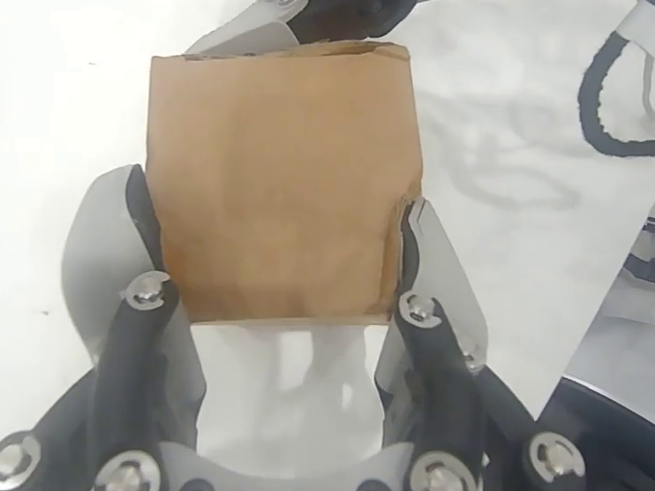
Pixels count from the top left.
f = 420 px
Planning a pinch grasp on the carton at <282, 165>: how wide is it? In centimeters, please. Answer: 7.7
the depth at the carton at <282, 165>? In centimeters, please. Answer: 11.7
